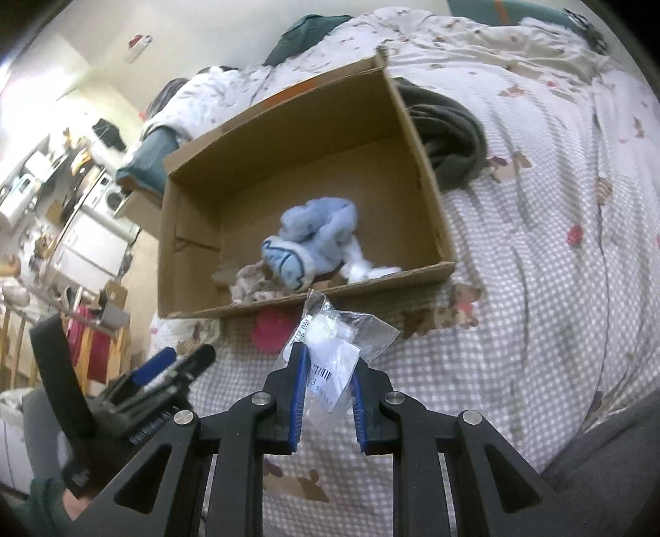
<question>Give a pixel on the checked bedspread, and its distance along the optical axis in mm. (Use unknown if it's out of view.)</question>
<answer>(516, 330), 154 millimetres</answer>
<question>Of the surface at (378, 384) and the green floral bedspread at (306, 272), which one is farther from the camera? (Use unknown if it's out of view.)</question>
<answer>unknown</answer>
